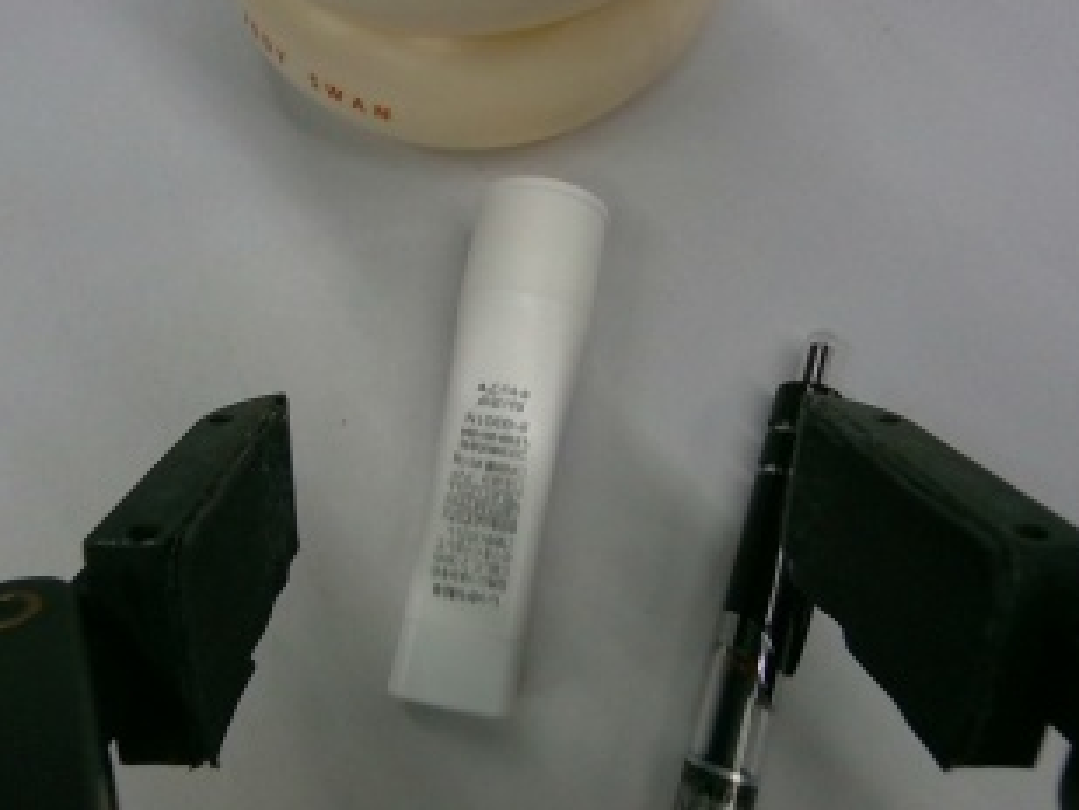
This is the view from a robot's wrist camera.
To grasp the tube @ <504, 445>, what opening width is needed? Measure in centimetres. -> I'd put it at 1.9 centimetres.
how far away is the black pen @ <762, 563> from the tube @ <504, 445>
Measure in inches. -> Around 1.9 inches.
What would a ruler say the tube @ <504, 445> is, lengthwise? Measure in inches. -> Maybe 3.5 inches.
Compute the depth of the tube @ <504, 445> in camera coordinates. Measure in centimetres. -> Roughly 12.3 centimetres.
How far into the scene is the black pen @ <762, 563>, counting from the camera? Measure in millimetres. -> Maybe 128 millimetres.
